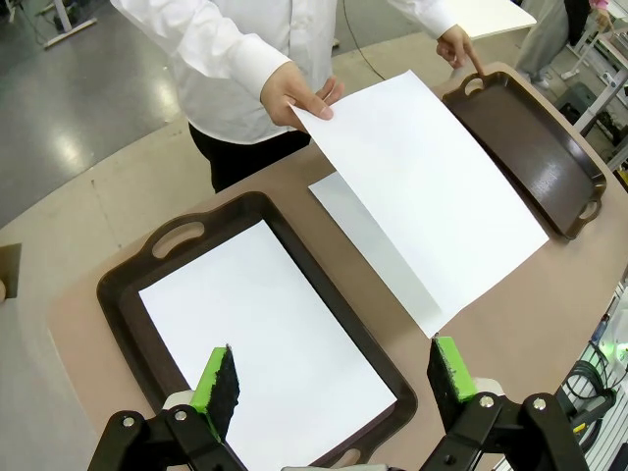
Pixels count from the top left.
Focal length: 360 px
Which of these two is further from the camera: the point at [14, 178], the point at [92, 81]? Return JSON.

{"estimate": "point at [92, 81]"}

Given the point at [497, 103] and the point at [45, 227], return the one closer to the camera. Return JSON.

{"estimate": "point at [497, 103]"}

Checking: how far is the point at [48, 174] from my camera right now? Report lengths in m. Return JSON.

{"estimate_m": 1.48}

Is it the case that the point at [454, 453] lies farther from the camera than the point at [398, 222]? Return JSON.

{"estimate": false}

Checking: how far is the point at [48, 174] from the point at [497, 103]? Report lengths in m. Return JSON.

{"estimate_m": 1.97}

